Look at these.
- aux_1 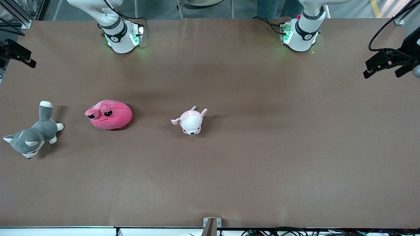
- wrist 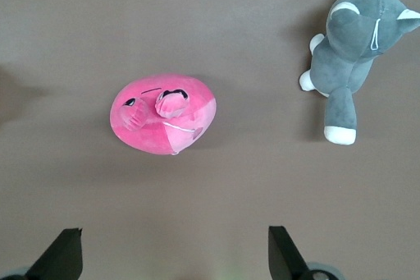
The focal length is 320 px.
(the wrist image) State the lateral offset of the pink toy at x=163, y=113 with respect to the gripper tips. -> left: 1.3 inches
